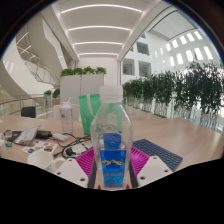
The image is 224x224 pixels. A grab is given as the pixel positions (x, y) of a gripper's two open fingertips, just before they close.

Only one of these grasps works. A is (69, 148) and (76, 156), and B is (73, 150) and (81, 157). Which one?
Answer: A

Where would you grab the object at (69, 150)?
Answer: [[63, 154], [78, 152]]

